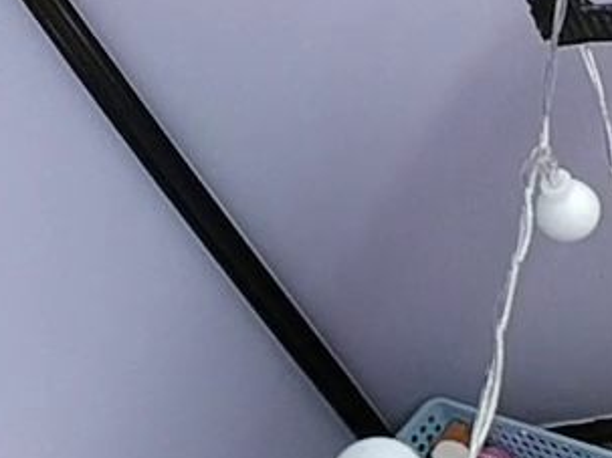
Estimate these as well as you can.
Camera distance of the point at column 330, row 235, in inches?
Approx. 29.3 inches

Of the point at column 207, row 446 and the point at column 39, row 295, which has the smaller depth?
The point at column 39, row 295

Taking depth into account, what's the distance between the point at column 102, row 109 and the point at column 483, row 87, in inches?
Approx. 15.8 inches

From the camera, how far is the point at column 324, row 348, in inches?
Approx. 33.7 inches

The point at column 102, row 109 and the point at column 483, row 87: which of them is farther from the lens?
The point at column 102, row 109

In this picture, how far from the camera is the point at column 562, row 95, in inches?
Approx. 21.5 inches

Taking depth into account, what's the distance between the point at column 207, row 446 and the point at column 330, row 235, in inches?
Approx. 10.3 inches

